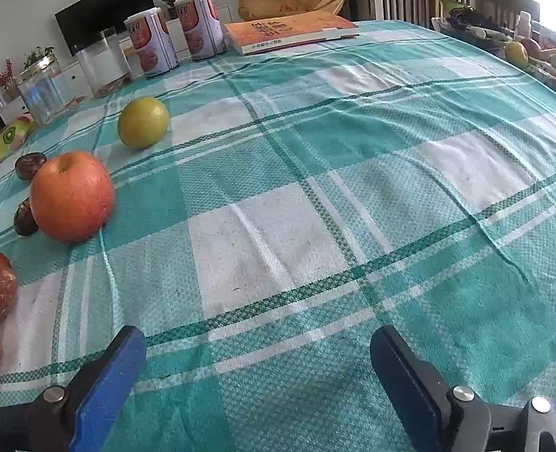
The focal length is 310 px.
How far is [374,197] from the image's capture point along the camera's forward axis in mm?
184

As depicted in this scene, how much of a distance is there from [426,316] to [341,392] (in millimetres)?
53

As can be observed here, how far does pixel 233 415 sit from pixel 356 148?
19.0cm

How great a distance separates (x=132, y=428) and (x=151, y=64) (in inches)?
19.97

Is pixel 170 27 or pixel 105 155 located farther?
pixel 170 27

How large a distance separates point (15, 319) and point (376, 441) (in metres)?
0.234

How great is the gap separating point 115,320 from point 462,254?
0.192 metres

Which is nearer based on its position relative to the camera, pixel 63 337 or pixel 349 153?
pixel 63 337

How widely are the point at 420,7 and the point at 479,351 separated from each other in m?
2.126

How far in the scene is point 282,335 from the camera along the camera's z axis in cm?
13.3

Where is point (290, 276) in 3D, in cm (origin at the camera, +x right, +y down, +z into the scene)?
(0.6, 2.5, 15.3)

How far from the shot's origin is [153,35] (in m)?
0.398

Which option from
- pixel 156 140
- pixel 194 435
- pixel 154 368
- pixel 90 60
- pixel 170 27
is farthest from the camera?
pixel 170 27

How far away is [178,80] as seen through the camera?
1.336 ft

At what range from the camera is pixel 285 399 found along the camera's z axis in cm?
11.1

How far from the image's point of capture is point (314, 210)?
0.182 metres

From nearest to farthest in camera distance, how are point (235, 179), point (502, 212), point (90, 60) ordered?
1. point (502, 212)
2. point (235, 179)
3. point (90, 60)

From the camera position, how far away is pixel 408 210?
0.563 feet

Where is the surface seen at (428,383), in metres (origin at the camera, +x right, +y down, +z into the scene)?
(0.044, 0.044, 0.073)

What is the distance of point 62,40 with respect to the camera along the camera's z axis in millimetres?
1863

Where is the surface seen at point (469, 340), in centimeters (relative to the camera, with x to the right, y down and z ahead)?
(8.9, 5.0, 11.4)

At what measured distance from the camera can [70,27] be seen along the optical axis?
71.05 inches

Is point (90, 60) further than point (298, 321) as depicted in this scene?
Yes
